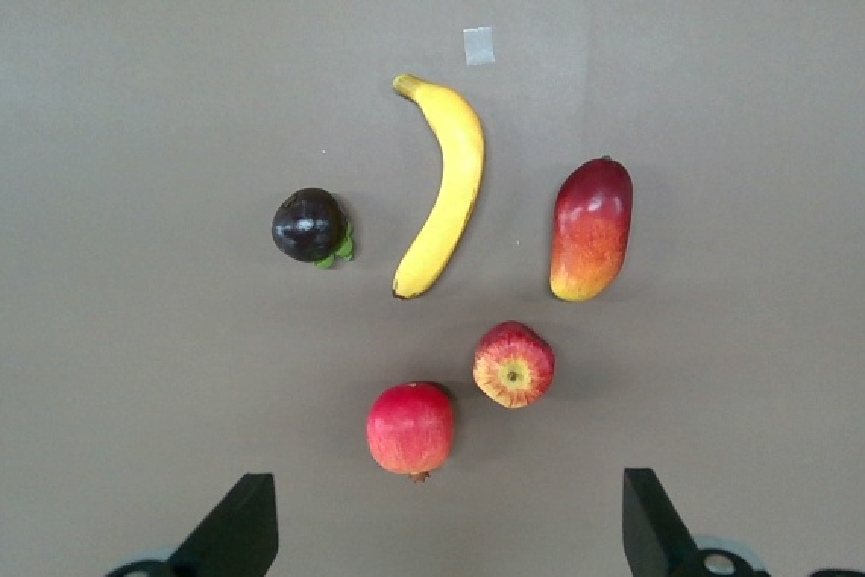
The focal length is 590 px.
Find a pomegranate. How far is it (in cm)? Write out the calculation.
Location: (410, 421)
Opposite edges: (410, 383), (410, 477)
Span in pixels = 477 − 383 = 94 px
Physical span ≈ 8.0 cm
Distance from the camera = focal length × physical span / span in pixels = 590 × 8.0 / 94 = 50.2 cm
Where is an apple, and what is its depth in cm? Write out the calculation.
Location: (513, 365)
Opposite edges: (482, 337), (544, 393)
Span in pixels = √((544 − 482)² + (393 − 337)²) = 84 px
Physical span ≈ 7.0 cm
Distance from the camera = focal length × physical span / span in pixels = 590 × 7.0 / 84 = 49.2 cm
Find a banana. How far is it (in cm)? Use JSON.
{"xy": [452, 122], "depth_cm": 48.6}
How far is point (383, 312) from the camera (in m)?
0.541
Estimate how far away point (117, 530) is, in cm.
58.7
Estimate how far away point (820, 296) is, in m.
0.526
